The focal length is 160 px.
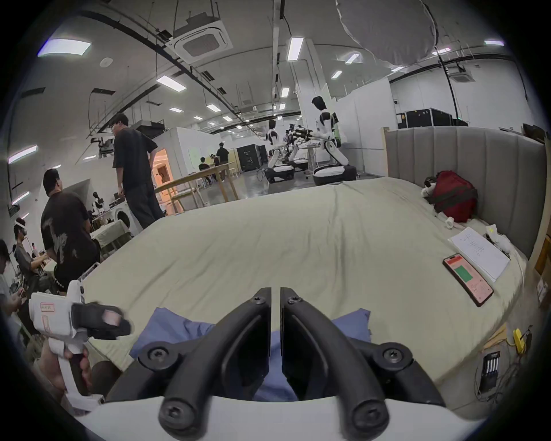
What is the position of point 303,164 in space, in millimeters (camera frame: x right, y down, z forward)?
(832, -1656, 4580)

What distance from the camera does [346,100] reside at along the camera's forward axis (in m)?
2.584

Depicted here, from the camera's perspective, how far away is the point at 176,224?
3.157 ft

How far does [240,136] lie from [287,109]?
107.86 inches

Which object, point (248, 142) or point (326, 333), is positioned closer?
point (326, 333)

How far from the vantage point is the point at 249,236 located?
604 millimetres

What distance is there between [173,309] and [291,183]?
3412 mm

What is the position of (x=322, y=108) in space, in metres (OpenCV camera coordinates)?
(0.740, -1.745, 2.088)

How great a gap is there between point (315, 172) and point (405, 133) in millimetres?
1920

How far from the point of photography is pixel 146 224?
4.430 feet

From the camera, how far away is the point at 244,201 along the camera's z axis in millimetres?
1107

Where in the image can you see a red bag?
(453, 195)

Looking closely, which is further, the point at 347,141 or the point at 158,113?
the point at 158,113

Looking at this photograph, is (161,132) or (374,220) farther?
(161,132)

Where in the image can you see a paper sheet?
(479,256)

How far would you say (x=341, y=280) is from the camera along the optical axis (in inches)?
12.54

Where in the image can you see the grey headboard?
(477,167)

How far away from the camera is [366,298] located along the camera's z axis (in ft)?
0.849

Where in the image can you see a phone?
(468, 279)

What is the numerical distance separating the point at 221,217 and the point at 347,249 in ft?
2.278

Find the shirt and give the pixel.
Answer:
(179, 328)

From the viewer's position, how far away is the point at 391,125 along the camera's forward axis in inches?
71.31
